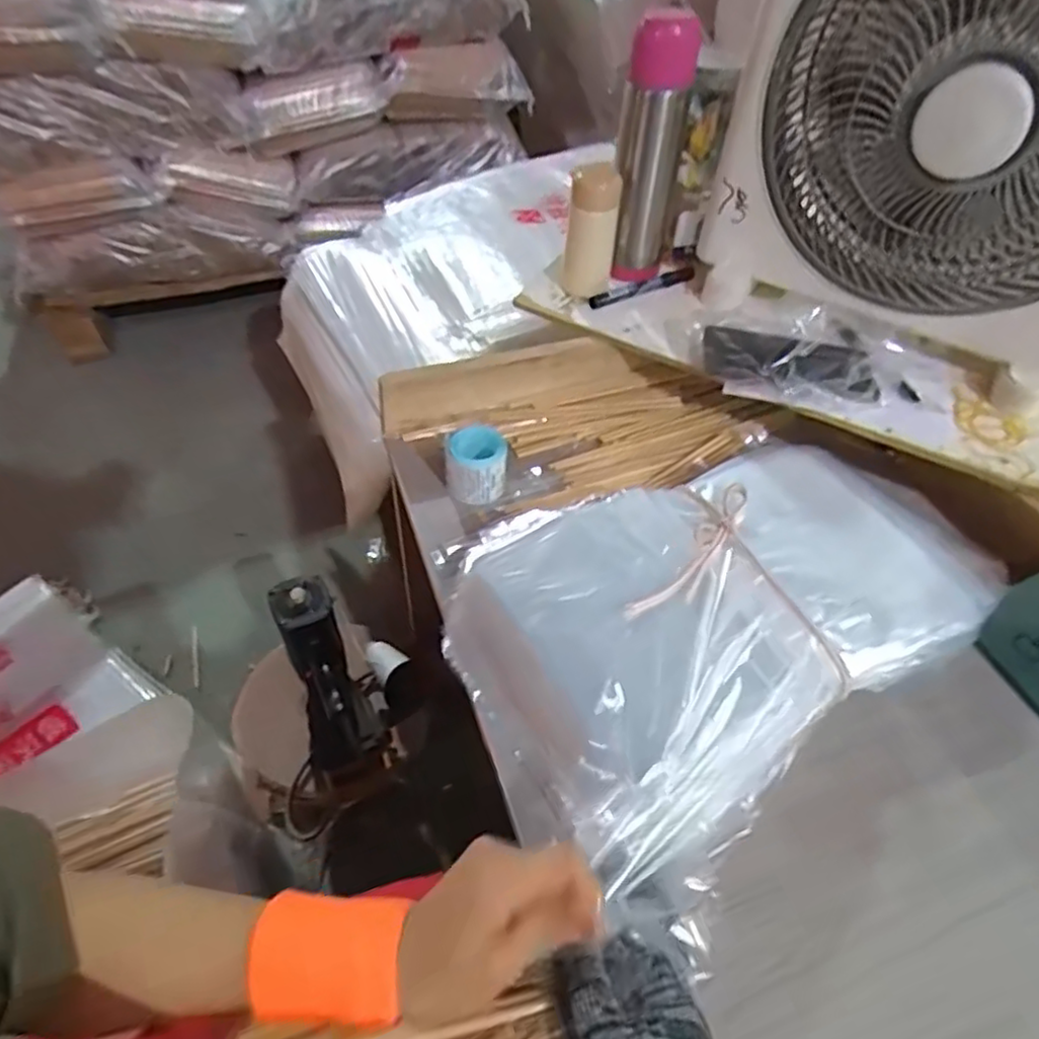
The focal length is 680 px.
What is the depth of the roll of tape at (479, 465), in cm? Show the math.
Edges: (476, 424), (476, 506)
Actual size ≈ 7.6 cm
Size in the image = 506 − 424 = 82 px
Depth = focal length × actual size ÷ size in the image = 680 × 7.6 ÷ 82 = 63.0 cm
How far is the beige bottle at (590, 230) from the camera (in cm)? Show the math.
Edges: (600, 162), (584, 300)
Actual size ≈ 14.5 cm
Size in the image = √((600 − 584)² + (300 − 162)²) = 139 px
Depth = focal length × actual size ÷ size in the image = 680 × 14.5 ÷ 139 = 70.9 cm
